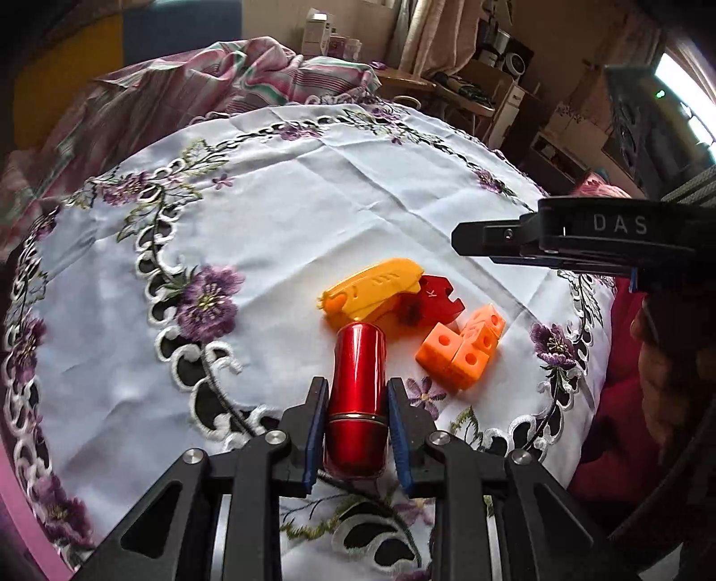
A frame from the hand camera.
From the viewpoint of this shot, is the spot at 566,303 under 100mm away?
nope
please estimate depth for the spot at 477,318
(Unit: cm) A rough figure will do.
Looks like 17cm.
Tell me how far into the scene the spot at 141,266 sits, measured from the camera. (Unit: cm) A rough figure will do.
It's 16cm away.
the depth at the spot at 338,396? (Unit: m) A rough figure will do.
I'd estimate 0.11m.
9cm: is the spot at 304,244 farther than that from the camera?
yep
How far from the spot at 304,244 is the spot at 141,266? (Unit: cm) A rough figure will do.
About 14cm, straight-line.
